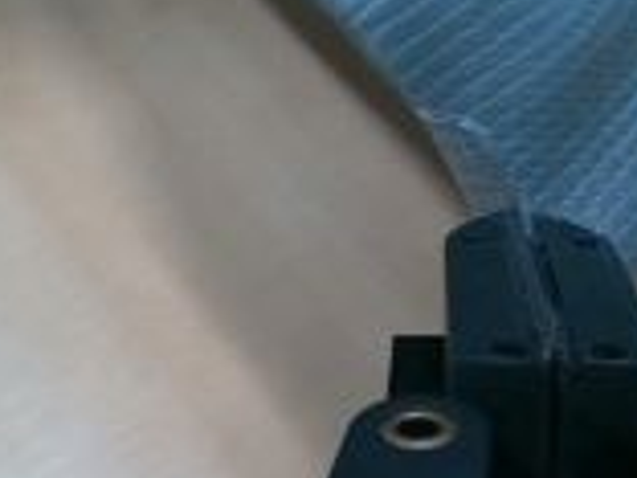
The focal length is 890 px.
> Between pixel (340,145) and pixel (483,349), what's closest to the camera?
Pixel (483,349).
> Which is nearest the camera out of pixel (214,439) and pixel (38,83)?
Pixel (214,439).
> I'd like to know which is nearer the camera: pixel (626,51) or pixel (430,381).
Pixel (430,381).
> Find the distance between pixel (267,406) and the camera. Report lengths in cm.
15.9 cm.
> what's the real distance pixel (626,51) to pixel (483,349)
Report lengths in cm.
11.4 cm.
